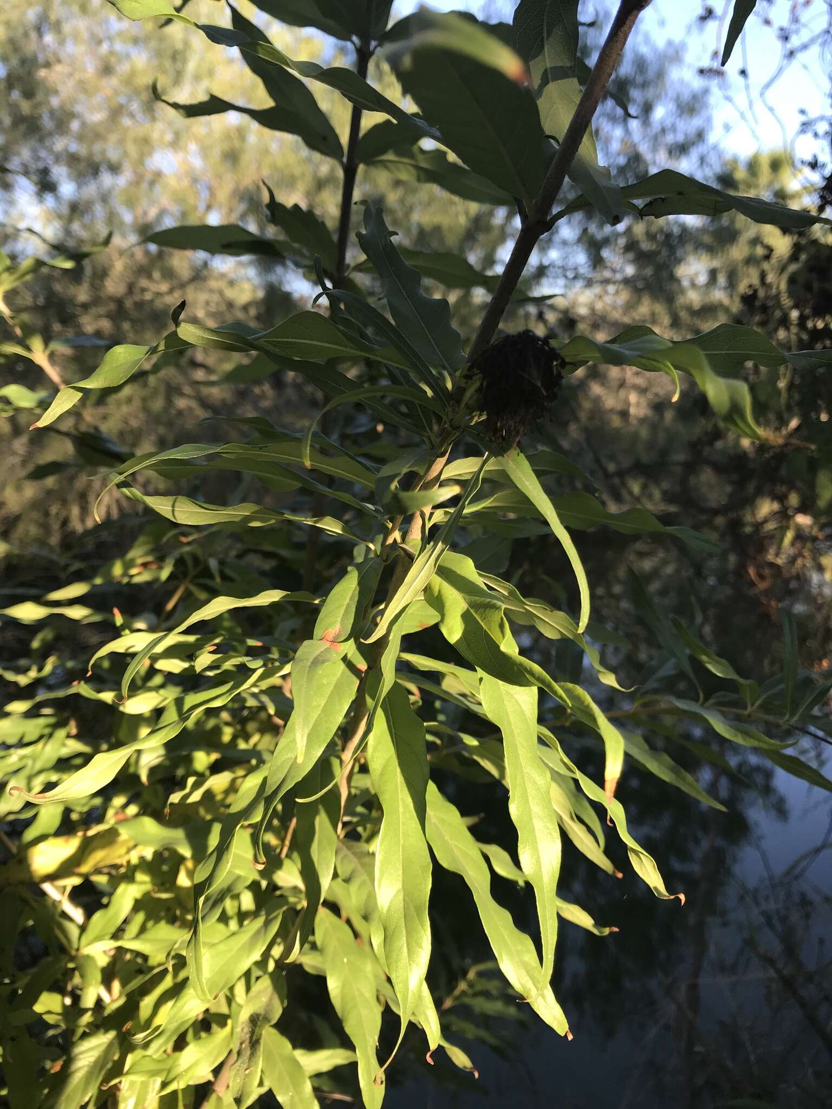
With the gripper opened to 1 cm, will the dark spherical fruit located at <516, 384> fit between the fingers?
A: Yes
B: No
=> B
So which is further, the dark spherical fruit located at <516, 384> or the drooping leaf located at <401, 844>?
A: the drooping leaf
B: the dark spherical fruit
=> A
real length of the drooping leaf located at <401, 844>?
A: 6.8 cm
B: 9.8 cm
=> B
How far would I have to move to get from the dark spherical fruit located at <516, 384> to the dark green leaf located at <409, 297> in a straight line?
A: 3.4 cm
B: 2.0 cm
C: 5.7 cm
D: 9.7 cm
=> C
